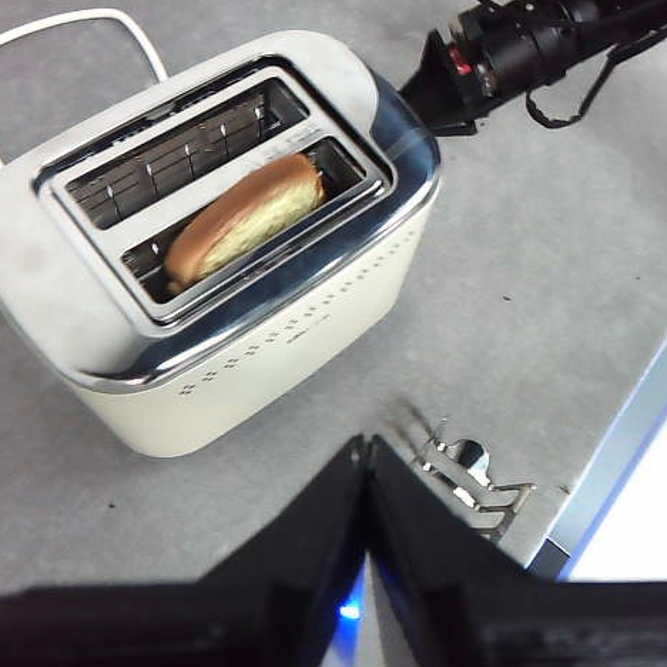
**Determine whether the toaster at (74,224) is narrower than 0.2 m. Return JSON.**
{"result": false}

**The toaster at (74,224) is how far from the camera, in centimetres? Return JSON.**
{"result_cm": 33.3}

